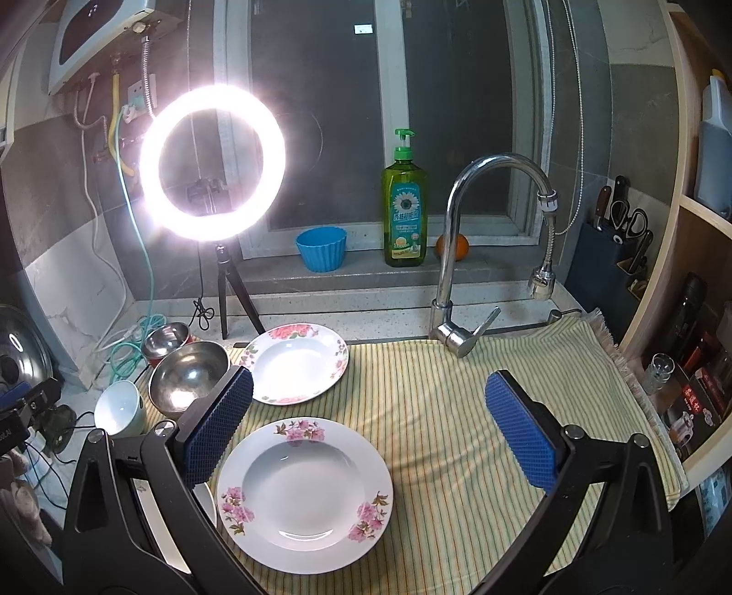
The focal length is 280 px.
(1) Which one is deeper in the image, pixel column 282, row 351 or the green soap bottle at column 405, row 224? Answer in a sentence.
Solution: As for the green soap bottle at column 405, row 224 and pixel column 282, row 351, the farther away is the green soap bottle at column 405, row 224.
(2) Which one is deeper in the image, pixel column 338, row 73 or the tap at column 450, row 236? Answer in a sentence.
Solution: As for the tap at column 450, row 236 and pixel column 338, row 73, the farther away is pixel column 338, row 73.
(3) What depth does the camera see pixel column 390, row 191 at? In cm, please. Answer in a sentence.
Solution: The z-distance from the camera to pixel column 390, row 191 is 55.0 centimeters.
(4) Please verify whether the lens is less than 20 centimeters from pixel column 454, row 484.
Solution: no
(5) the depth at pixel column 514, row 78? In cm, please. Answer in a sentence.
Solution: The camera is separated from pixel column 514, row 78 by 49.0 centimeters.
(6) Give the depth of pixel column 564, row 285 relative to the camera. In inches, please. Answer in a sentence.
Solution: The range from the camera to pixel column 564, row 285 is 21.9 inches.
